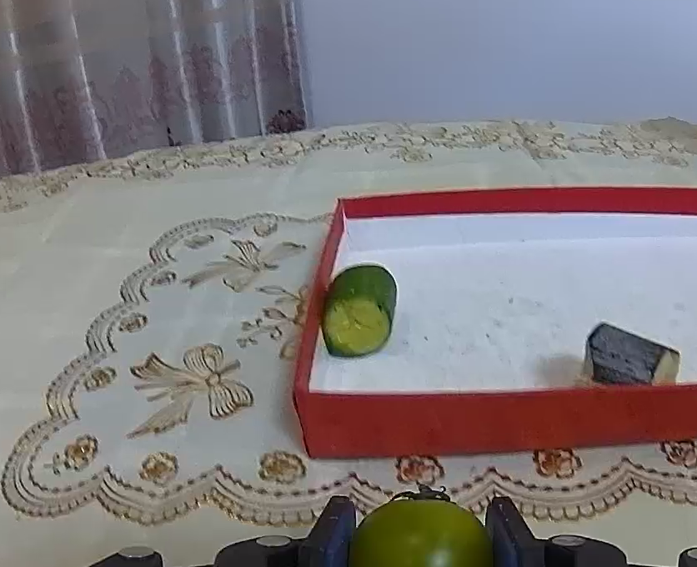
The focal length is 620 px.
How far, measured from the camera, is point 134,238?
1.485 feet

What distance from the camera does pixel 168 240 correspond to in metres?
0.440

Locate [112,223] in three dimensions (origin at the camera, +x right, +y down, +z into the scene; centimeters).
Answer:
(-19.5, -5.3, 48.9)

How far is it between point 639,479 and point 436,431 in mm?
79

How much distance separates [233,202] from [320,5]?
3.091ft

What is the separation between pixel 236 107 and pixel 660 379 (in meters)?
1.194

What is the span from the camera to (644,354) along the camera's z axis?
0.702ft

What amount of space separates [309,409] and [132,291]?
0.204 m

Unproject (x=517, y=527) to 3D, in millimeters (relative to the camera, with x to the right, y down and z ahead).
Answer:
(33, 47, 112)

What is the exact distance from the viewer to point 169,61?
110.1 centimetres

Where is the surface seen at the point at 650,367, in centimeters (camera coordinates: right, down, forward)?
(11.1, 2.9, 21.0)

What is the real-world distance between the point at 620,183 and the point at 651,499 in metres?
0.329

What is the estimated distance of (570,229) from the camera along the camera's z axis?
36.8 cm

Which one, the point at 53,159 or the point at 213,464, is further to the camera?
the point at 53,159

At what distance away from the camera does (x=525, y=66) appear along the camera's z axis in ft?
3.817

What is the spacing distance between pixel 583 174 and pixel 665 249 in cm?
14.5

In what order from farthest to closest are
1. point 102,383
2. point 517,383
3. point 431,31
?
point 431,31 > point 102,383 > point 517,383

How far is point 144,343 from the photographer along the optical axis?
1.059 feet

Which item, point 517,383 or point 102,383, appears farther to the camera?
point 102,383

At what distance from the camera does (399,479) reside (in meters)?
0.222

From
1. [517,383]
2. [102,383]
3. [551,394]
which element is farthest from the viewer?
[102,383]

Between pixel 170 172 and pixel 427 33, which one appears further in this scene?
pixel 427 33

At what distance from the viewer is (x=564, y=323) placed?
0.963 ft
